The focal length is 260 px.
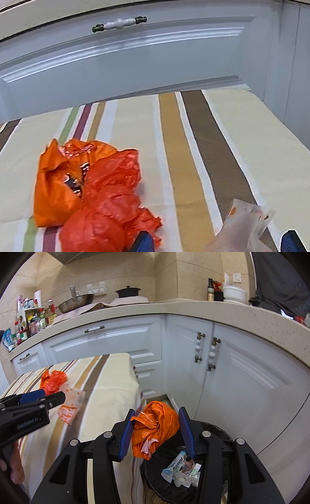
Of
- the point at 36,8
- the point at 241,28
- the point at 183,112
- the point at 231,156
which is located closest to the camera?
the point at 231,156

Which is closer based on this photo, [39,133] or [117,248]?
[117,248]

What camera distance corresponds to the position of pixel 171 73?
63.6 centimetres

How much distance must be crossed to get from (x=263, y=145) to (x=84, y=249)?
19.2 cm

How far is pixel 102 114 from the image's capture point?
0.347 metres

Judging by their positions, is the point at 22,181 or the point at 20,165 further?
the point at 20,165

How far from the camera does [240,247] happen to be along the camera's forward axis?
0.414ft

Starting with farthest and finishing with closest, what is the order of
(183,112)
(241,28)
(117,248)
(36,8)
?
(241,28) → (36,8) → (183,112) → (117,248)

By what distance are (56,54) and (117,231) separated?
516 mm

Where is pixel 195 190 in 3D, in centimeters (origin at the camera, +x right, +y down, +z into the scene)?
(3.2, 5.1, 20.4)

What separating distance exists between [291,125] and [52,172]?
665 millimetres

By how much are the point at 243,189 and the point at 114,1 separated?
0.477m

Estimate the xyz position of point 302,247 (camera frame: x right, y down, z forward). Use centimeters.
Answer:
(5.7, 4.8, 8.4)

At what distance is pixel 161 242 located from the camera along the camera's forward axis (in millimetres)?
166

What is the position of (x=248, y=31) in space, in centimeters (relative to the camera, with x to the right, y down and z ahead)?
(22.4, -25.1, 61.9)

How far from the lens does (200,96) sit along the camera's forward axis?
0.357 metres

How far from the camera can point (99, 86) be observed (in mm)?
611

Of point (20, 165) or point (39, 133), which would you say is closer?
point (20, 165)

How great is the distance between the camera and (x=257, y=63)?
669 mm

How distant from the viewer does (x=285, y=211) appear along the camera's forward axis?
16.8 cm

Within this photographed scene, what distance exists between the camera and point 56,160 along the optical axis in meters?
0.194

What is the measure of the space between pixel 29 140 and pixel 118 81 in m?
0.327

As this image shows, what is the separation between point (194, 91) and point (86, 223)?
0.272m
